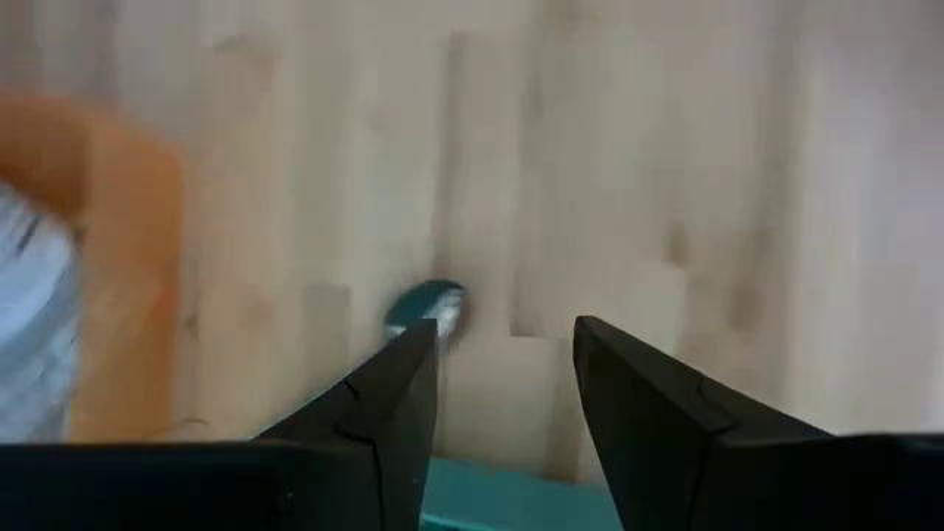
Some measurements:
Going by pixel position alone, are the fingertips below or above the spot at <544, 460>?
above
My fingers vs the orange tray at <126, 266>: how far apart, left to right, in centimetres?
left: 17.4
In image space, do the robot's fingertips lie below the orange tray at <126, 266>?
yes
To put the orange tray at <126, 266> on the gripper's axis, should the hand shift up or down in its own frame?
down
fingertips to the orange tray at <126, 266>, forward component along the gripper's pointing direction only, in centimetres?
11.4
